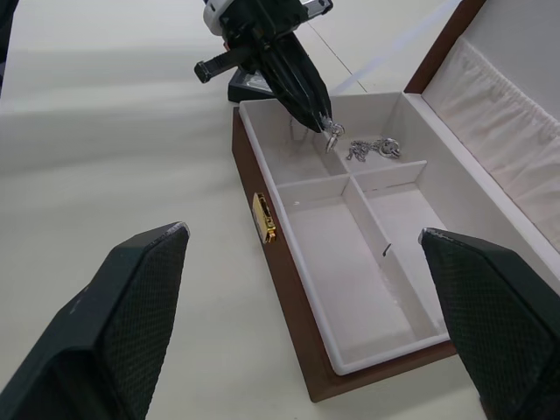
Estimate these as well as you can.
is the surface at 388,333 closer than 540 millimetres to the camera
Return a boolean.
True
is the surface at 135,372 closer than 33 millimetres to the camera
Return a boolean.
False
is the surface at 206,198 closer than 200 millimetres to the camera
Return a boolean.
False
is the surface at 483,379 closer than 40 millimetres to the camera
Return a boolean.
False
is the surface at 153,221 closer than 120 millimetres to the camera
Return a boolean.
False
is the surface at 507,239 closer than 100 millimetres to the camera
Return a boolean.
False
